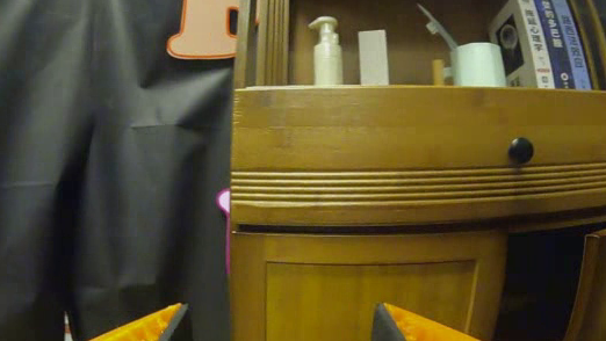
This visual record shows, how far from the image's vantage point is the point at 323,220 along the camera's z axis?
31.8 cm

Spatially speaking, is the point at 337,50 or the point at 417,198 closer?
the point at 417,198

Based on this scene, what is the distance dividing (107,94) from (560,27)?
84.7cm

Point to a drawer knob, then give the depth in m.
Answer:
(520, 151), 0.292 m

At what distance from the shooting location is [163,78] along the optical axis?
692 mm

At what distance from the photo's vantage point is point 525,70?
52.6 centimetres

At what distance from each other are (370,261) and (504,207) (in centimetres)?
13.4

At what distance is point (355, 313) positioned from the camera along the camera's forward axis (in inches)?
13.27

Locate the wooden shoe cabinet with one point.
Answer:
(448, 123)

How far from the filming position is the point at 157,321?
128 millimetres

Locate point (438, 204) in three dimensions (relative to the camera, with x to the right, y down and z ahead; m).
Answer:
(0.117, 0.035, 0.308)

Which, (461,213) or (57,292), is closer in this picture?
(461,213)

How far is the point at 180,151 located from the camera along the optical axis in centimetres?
66.8

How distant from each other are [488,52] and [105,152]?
0.678 m

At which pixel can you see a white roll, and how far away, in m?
(478,63), 0.461 m

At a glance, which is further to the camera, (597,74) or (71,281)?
(71,281)

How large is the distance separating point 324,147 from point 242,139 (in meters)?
0.074

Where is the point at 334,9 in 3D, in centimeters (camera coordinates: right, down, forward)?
(6.8, -36.6, 68.4)

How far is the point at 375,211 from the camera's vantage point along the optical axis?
1.027ft

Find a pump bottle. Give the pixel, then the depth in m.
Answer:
(327, 51), 0.574 m

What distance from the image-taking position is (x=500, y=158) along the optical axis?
0.302 meters
